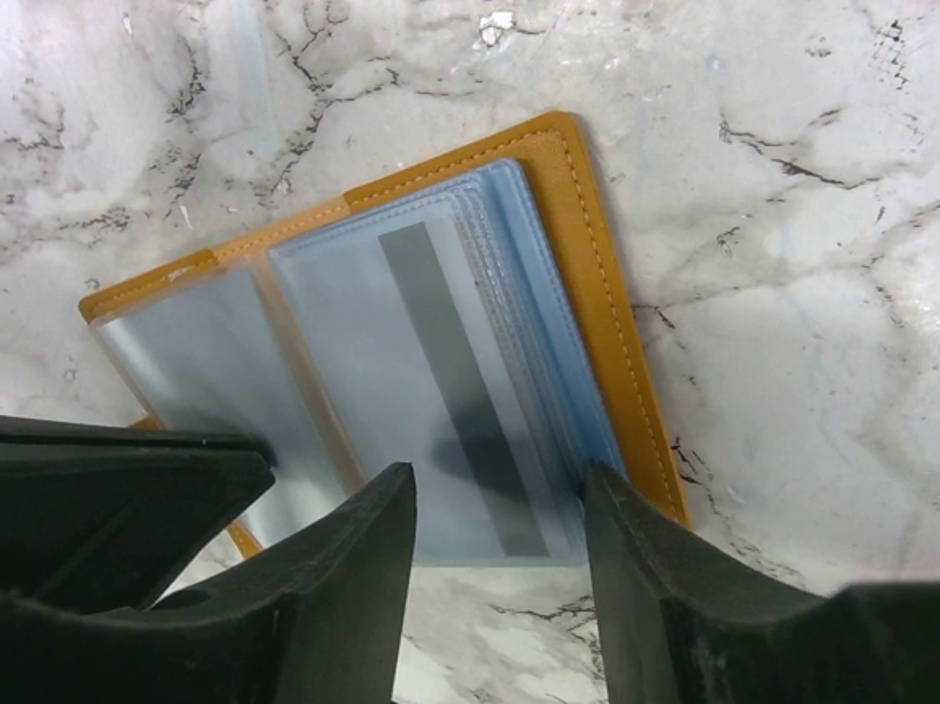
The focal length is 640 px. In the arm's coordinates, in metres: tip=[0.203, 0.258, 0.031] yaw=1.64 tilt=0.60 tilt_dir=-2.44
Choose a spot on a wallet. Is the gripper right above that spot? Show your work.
Wallet: pixel (434, 320)
Spot straight below the gripper: (511, 461)
Gap right in the image ≈ -0.018 m
Gap up in the image ≈ 0.035 m
Image right, in the arm's axes = (cos(yaw), sin(yaw)) = (cos(1.64), sin(1.64)) = (-0.069, 0.998)
Image up, in the arm's axes = (-sin(yaw), cos(yaw)) = (-0.998, -0.069)
Move = gap right × image right + gap up × image up = -0.018 × (-0.069, 0.998) + 0.035 × (-0.998, -0.069) = (-0.034, -0.020) m
Target = tip + move = (0.203, 0.258) + (-0.034, -0.020) = (0.169, 0.238) m
Distance to move = √((-0.034)² + (-0.020)²) = 0.039 m
Lined up (within 0.02 m)? 0.039 ≥ 0.02, so no
